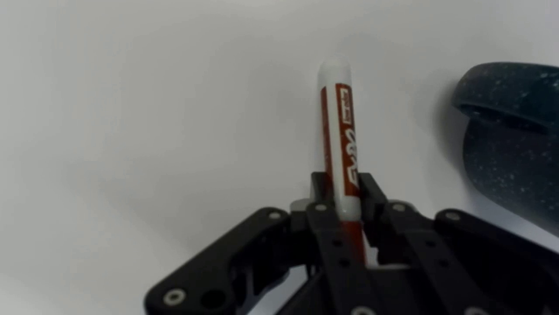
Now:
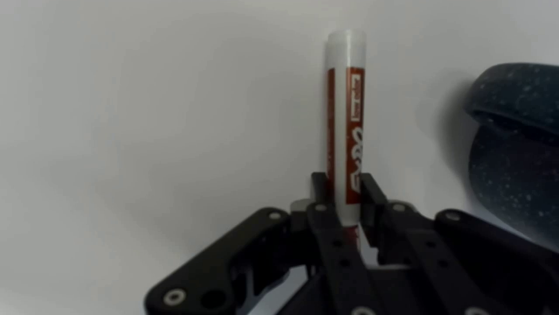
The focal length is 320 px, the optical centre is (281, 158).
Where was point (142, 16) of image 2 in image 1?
[177, 42]
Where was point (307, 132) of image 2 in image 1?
[316, 131]
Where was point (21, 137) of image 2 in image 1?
[82, 144]
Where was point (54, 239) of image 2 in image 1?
[107, 230]
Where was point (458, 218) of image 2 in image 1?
on the gripper
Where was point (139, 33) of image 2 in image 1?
[176, 55]
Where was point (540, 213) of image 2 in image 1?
[522, 189]
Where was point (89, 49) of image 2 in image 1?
[136, 70]
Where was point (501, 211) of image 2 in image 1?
[492, 193]
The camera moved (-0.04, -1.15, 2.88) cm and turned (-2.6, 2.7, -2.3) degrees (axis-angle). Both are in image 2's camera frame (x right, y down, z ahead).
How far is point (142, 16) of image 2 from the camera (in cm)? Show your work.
Match in image 1: (177, 42)
Lens distortion: small
Corrected for the turn = (177, 42) rotated by (2.6, -2.7, 2.3) degrees = (163, 19)
Parallax in x = 163 - 142 = 21 px
Pixels from centre = 163 - 281 = -118 px
Depth = (focal length × move right - pixels from centre × move ahead) / parallax = (320 × (-0.04) - (-118) × 2.88) / 21 = (-12.8 - (-339.84)) / 21 = 327.04 / 21 = 15.6 cm
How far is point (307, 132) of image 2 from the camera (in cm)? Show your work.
Match in image 1: (316, 131)
Lens distortion: small
Corrected for the turn = (316, 131) rotated by (2.6, -2.7, 2.3) degrees = (302, 118)
Parallax in y = 118 - 132 = -14 px
Pixels from centre = 118 - 158 = -40 px
Depth = (focal length × move down - pixels from centre × move ahead) / parallax = (320 × (-1.15) - (-40) × 2.88) / (-14) = (-368 - (-115.2)) / (-14) = -252.8 / (-14) = 18.1 cm
